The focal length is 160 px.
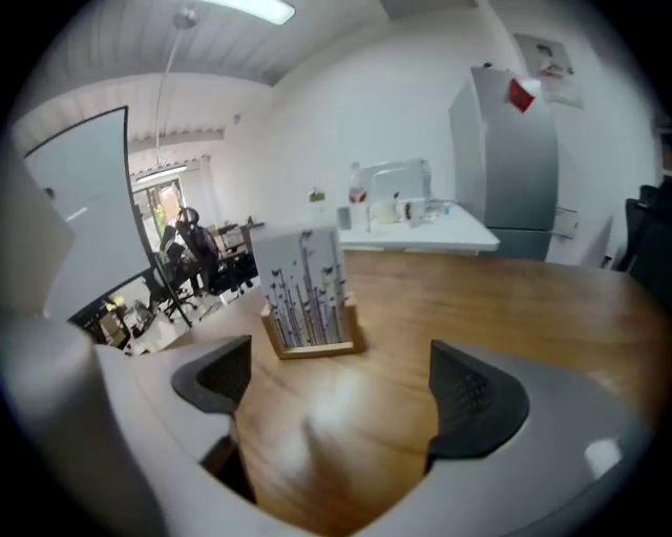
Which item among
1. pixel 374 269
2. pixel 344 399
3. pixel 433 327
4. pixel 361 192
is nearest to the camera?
pixel 344 399

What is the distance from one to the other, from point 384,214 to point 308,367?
1.955 ft

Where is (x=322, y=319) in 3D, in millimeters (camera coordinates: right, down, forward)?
(-17, 59, 168)

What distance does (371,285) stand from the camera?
0.952 ft

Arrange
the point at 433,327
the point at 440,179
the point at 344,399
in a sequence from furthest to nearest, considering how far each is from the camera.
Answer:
the point at 440,179 > the point at 433,327 > the point at 344,399

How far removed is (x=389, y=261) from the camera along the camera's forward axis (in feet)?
1.208

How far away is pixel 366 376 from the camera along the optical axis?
0.456ft

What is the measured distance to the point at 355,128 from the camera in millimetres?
1217

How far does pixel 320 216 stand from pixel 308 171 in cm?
146.7

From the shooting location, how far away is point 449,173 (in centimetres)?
99.9

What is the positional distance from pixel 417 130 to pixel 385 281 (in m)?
1.430

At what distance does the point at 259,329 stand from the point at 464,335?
28.6 centimetres

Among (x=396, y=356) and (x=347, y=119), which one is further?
(x=347, y=119)

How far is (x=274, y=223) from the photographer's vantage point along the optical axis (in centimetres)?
238.4

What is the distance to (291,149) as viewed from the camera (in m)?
1.666

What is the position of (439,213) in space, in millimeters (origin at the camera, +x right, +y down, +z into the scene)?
(423, -219, 579)

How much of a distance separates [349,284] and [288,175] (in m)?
2.087

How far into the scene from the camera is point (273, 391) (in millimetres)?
133

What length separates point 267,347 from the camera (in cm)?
19.2

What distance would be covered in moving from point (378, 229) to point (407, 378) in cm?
51.6

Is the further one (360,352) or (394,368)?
(360,352)

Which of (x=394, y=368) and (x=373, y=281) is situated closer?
(x=394, y=368)

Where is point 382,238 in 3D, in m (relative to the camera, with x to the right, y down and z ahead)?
(0.135, -0.082, 0.466)
